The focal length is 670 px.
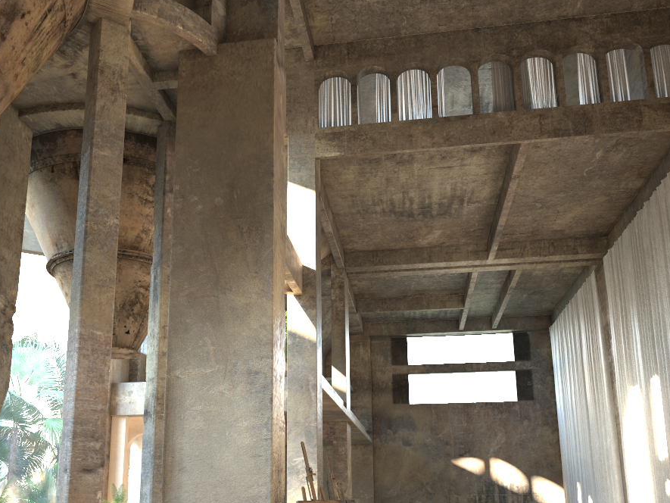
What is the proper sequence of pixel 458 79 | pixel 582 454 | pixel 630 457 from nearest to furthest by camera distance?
pixel 630 457 → pixel 458 79 → pixel 582 454

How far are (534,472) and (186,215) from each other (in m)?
24.8

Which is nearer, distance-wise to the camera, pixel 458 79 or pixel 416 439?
pixel 458 79

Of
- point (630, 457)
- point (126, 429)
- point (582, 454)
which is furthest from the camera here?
point (582, 454)

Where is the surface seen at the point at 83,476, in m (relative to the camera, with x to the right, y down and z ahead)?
(-2.20, 1.95, 5.55)

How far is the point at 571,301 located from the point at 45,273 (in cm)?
4709

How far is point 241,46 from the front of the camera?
7.71 m

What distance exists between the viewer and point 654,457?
639 inches

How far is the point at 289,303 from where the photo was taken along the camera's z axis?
13832 mm

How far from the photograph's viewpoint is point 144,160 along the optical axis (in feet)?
30.3

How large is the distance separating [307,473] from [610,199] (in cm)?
1498

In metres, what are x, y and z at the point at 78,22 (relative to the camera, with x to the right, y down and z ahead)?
(-2.62, -2.31, 7.15)

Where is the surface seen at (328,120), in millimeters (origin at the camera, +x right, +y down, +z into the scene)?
(-145, -2903, 15567)

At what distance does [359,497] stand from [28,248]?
2053cm

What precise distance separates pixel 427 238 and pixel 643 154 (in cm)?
663

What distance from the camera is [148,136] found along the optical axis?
9232 millimetres

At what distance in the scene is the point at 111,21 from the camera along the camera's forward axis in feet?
23.5

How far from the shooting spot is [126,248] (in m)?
9.26

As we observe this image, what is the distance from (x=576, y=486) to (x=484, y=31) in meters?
17.1

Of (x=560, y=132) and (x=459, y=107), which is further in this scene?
(x=459, y=107)

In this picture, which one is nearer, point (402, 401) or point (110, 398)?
point (110, 398)

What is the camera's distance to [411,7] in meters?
14.9

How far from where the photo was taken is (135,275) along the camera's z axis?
9.35m
